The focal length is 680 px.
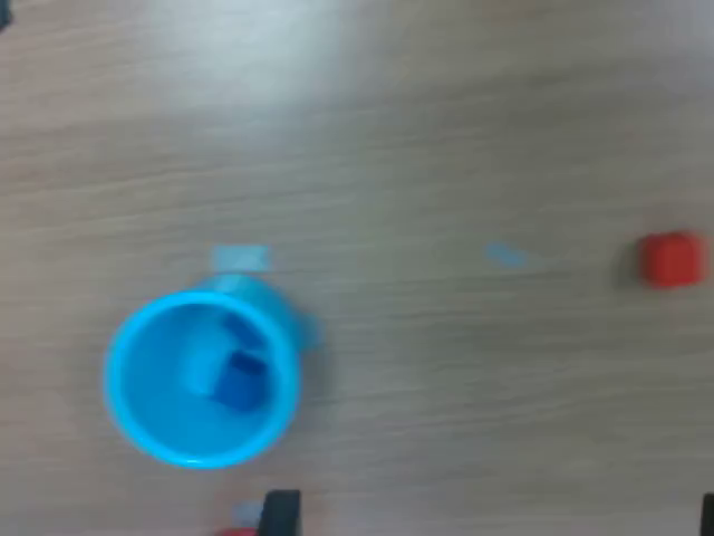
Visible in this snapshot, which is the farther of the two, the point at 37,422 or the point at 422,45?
the point at 37,422

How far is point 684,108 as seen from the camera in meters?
0.383

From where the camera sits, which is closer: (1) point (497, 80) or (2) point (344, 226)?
(1) point (497, 80)

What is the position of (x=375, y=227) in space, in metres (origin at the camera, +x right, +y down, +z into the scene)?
(0.012, -0.026, 0.408)

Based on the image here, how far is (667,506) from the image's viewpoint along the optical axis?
0.447m

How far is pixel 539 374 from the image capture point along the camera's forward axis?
0.428 meters

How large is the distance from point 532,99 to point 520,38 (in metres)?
0.034

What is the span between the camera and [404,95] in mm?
388

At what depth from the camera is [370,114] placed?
0.391m

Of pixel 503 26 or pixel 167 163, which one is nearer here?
pixel 503 26

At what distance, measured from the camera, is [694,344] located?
0.418 m

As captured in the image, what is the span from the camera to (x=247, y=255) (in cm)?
41.7

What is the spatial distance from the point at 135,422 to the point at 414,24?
266 millimetres

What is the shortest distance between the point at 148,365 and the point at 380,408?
14.6cm

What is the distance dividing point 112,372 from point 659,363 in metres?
0.322

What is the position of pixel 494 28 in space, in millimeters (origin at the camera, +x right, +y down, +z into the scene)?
(76, -132, 377)

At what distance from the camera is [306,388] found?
17.24 inches

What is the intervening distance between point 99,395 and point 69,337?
0.140 ft

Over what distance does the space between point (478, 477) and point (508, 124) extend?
8.90 inches

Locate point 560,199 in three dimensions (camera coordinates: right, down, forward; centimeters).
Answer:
(11.9, -4.1, 39.9)

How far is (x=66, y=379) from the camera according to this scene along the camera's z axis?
0.444m

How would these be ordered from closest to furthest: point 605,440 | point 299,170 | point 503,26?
1. point 503,26
2. point 299,170
3. point 605,440

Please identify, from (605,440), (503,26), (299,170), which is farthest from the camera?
(605,440)
